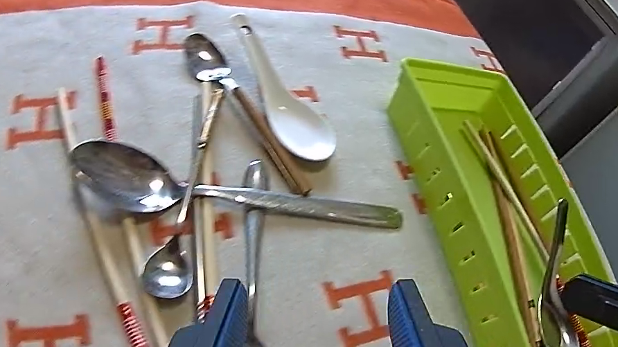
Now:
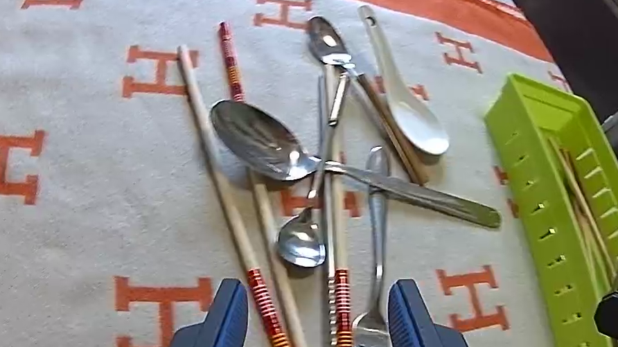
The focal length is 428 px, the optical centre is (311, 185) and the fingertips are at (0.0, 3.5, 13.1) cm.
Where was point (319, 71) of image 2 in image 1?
[195, 91]
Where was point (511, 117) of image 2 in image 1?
[409, 106]
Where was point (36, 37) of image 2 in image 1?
out of view
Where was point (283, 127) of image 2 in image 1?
[148, 157]
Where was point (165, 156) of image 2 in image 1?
[43, 201]
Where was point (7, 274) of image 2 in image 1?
out of view
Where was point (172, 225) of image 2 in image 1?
[51, 268]
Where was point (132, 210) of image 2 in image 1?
[17, 258]
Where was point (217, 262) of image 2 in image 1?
[91, 299]
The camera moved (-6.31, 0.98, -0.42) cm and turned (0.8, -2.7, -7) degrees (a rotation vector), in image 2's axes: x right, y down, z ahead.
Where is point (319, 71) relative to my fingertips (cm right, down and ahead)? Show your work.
In image 1: (195, 91)
Lens distortion: small
With the camera's turn undone = (195, 91) rotated by (-0.8, 2.7, 7) degrees = (228, 86)
Shift in x = 228 - 319 = -91 px
Pixels from centre = 228 - 311 = -83 px
Depth = (focal length · move right - pixels from centre · move ahead) / shift = (428 · (-6.31) - (-83) · (-0.42)) / (-91) = (-2700.68 - 34.86) / (-91) = -2735.54 / (-91) = 30.1 cm
Right of the camera ≈ 0.5 cm
Down from the camera ≈ -8.2 cm
From the fingertips = (right, down, depth) - fingertips = (0.5, -8.2, 30.1) - (0.0, 3.5, 13.1) = (0.5, -11.7, 17.0) cm
Between the fingers? no
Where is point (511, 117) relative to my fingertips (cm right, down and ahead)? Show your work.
In image 1: (409, 106)
Lens distortion: too large to triangulate
Estimated depth ≈ 30.0 cm
Right of the camera ≈ 15.4 cm
Down from the camera ≈ -5.3 cm
From the fingertips = (right, down, depth) - fingertips = (15.4, -5.3, 30.0) - (0.0, 3.5, 13.1) = (15.4, -8.8, 16.9) cm
Between the fingers? no
